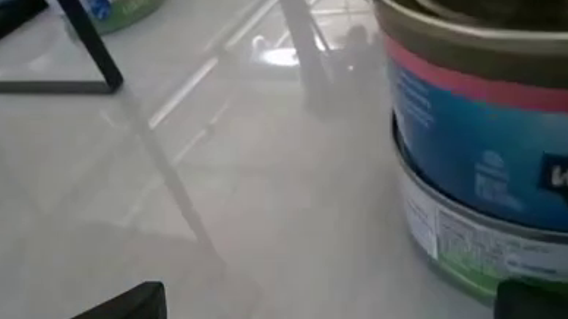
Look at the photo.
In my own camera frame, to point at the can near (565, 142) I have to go up.
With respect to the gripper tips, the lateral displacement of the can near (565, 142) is 33 millimetres to the right.
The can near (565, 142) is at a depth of 75 millimetres.
